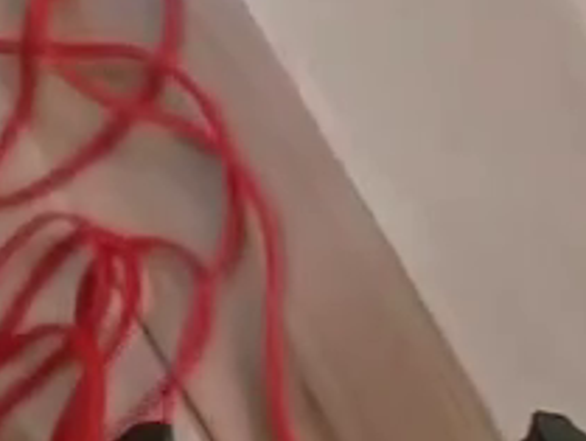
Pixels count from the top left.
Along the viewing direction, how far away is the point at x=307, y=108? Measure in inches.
approx. 6.1 inches

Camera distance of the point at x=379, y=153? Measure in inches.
approx. 6.0 inches

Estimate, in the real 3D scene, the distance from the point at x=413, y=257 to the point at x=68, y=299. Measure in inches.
approx. 2.4 inches

